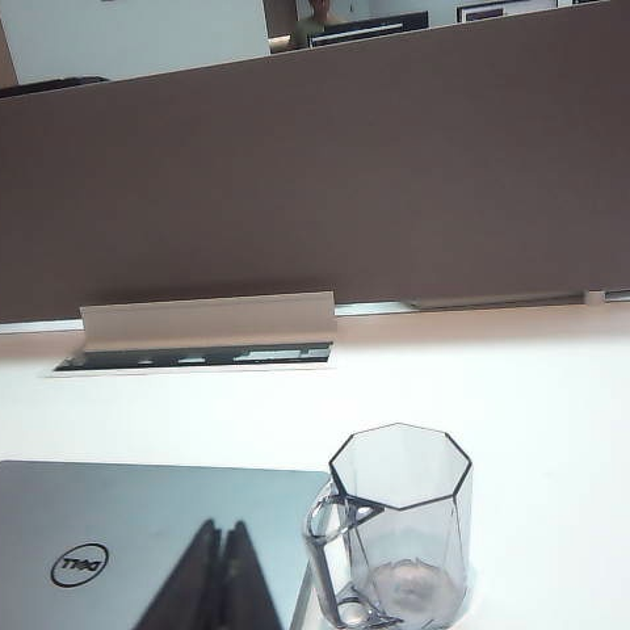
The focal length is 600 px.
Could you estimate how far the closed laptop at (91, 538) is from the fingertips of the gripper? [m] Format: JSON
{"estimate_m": 0.394}
